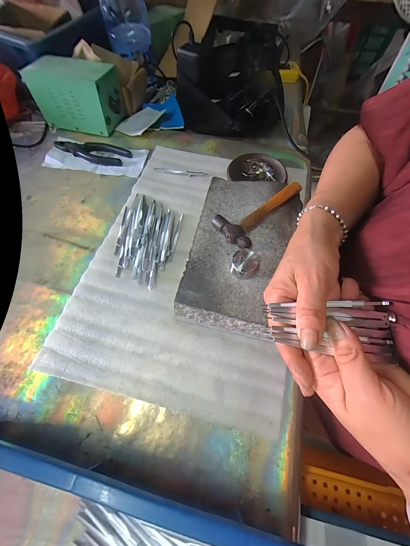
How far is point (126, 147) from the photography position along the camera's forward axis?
49.1 cm

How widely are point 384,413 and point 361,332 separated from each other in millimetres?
67

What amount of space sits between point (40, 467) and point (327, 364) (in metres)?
0.258

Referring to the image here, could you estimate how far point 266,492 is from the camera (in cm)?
24.1

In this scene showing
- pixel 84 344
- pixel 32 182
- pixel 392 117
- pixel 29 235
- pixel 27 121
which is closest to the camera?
pixel 392 117

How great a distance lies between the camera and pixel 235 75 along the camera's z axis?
0.548 meters

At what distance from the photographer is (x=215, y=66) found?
0.542 meters

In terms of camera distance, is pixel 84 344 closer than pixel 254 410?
No

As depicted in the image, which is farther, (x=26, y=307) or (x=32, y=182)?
(x=32, y=182)

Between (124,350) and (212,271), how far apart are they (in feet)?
0.527

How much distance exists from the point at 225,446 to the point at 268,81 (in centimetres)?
86.8

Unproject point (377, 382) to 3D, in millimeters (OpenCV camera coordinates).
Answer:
(121, 77, 156)

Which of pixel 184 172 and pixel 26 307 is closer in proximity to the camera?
pixel 26 307

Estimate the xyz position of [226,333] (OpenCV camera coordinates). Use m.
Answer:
(0.031, 0.086, 0.316)

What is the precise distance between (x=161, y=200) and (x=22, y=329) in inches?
11.77

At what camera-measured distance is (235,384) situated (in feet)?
0.944

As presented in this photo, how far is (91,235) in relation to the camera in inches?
15.39

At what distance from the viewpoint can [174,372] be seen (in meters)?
0.293

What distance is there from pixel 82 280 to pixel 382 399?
375 mm

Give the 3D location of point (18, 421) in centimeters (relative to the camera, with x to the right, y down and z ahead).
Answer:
(-22.2, 17.7, 26.6)

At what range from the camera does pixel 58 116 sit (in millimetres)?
506

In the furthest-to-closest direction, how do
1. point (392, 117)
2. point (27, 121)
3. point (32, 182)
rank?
point (27, 121) → point (32, 182) → point (392, 117)

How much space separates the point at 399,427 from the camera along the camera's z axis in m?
0.144
